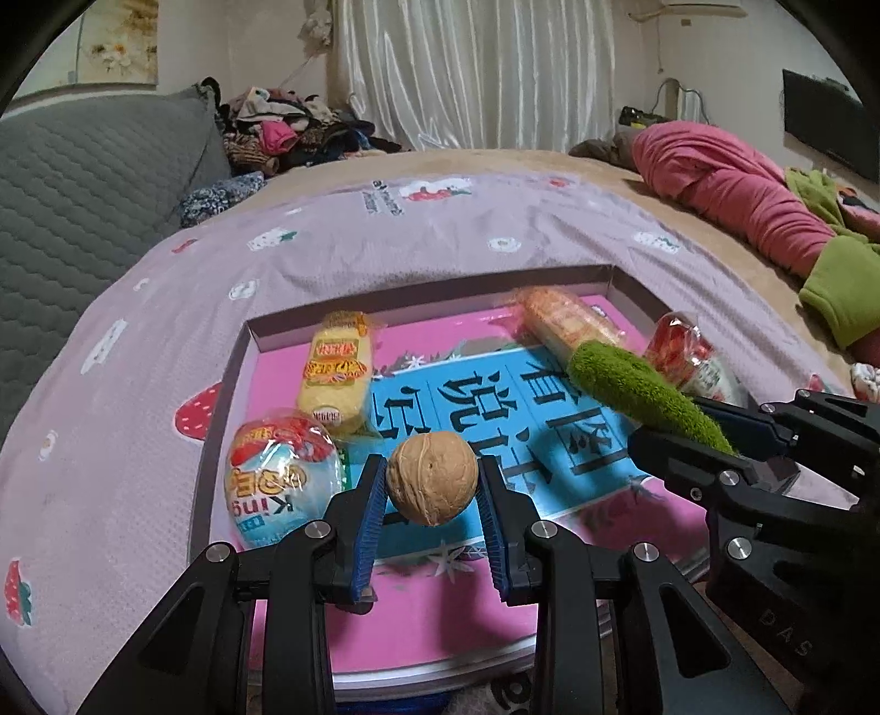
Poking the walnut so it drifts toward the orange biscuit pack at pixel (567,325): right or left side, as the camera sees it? left
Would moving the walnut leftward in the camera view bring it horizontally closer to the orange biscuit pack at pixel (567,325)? no
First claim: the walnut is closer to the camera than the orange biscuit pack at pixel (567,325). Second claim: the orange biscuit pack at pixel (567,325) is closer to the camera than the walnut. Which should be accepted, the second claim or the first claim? the first claim
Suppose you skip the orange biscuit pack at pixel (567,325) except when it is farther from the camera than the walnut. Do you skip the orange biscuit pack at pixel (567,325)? no
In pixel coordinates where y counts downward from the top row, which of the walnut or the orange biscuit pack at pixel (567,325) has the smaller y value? the orange biscuit pack
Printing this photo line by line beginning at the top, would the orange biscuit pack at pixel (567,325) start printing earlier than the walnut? yes
